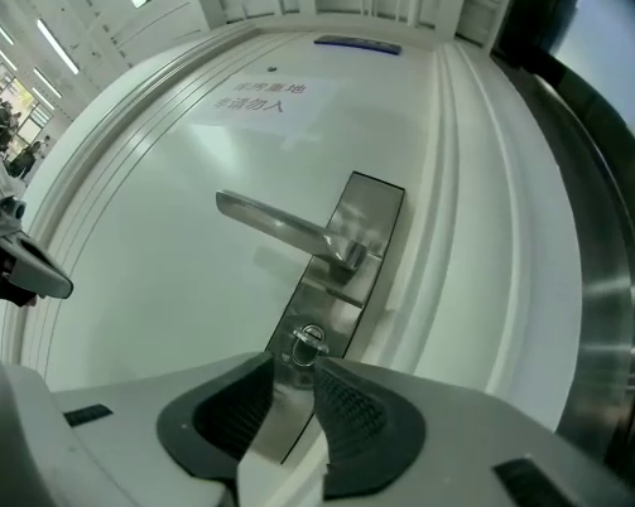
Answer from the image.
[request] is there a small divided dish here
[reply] no
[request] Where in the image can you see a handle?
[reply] (275, 226)
